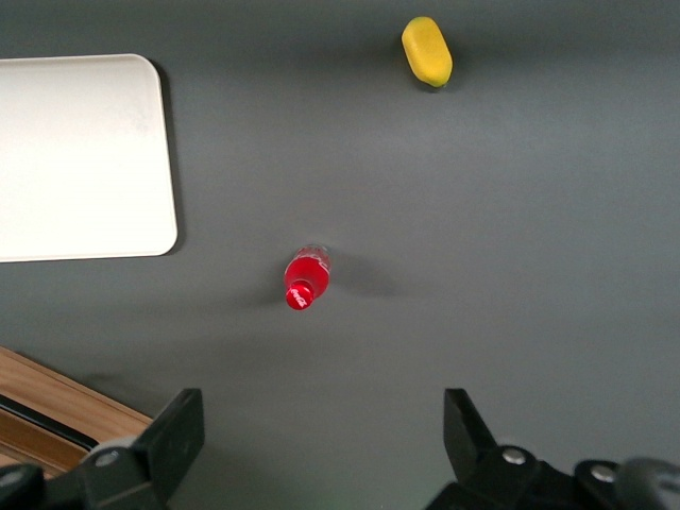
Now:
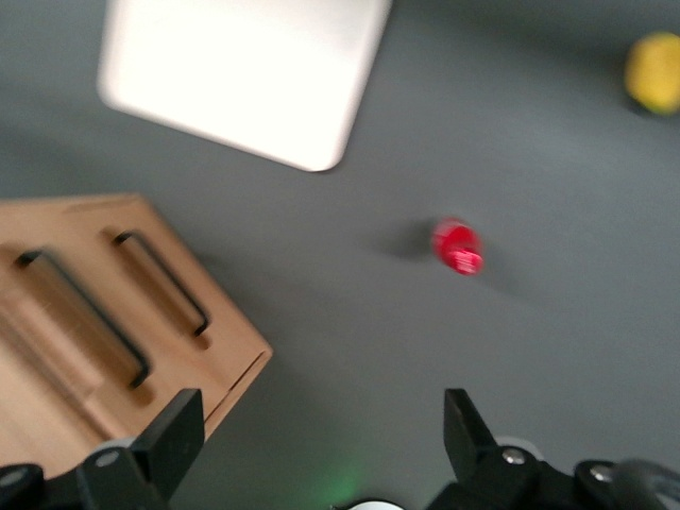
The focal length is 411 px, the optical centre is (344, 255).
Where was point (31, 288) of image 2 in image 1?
out of view
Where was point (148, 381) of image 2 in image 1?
out of view
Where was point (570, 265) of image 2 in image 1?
[435, 247]
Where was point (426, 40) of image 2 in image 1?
[213, 96]
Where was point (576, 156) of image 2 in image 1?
[394, 148]
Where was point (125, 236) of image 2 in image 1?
out of view
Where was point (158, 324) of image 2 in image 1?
hidden
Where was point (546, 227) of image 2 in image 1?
[398, 222]
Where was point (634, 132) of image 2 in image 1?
[434, 108]
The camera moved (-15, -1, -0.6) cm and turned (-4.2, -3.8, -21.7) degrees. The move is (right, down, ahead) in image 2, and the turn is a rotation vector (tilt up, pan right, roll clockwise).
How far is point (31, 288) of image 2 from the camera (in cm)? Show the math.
In image 1: out of view, so can't triangulate
Depth by eye ≈ 38.1 cm
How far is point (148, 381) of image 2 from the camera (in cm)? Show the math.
In image 1: out of view, so can't triangulate
Depth by eye ≈ 42.3 cm
